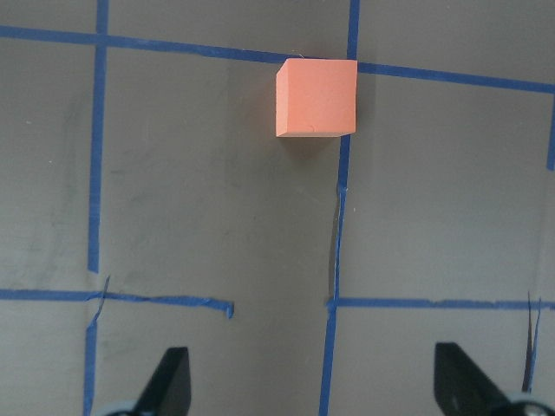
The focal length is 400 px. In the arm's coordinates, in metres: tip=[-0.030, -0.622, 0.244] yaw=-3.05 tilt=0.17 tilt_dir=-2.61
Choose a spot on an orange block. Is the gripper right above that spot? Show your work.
Orange block: at (315, 88)
Going straight down, the gripper lands at: (256, 259)
Error right in the image ≈ 0.046 m
Error up in the image ≈ 0.153 m
Image right, in the arm's axes = (cos(yaw), sin(yaw)) = (cos(-3.05), sin(-3.05)) = (-0.996, -0.091)
Image up, in the arm's axes = (-sin(yaw), cos(yaw)) = (0.091, -0.996)
Move = error right · image right + error up · image up = 0.046 · (-0.996, -0.091) + 0.153 · (0.091, -0.996) = (-0.032, -0.157) m
New position = tip + move = (-0.030, -0.622) + (-0.032, -0.157) = (-0.062, -0.779) m
Length of the move = √((-0.032)² + (-0.157)²) = 0.160 m
Lined up (within 0.02 m)? 0.160 ≥ 0.02, so no
